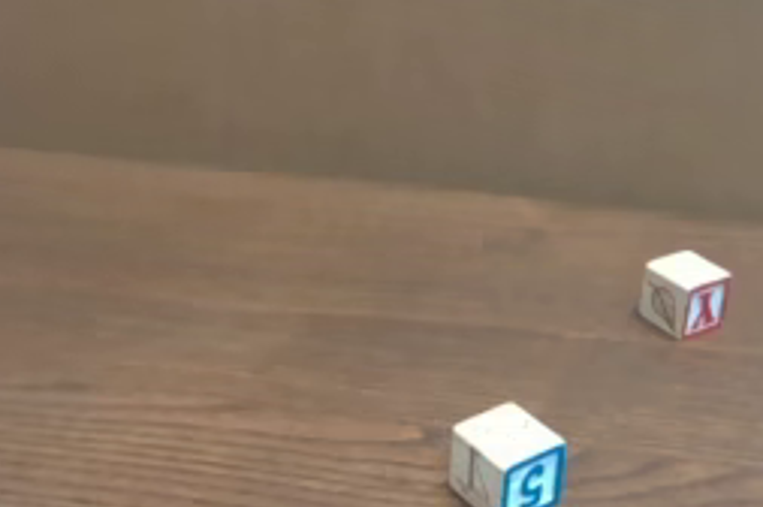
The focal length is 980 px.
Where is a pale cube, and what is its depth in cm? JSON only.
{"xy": [686, 285], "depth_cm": 46.7}
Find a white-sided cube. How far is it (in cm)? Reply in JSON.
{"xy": [505, 451], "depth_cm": 34.8}
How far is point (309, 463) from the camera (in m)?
0.386
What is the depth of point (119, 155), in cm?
68.4
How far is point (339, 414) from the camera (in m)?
0.415
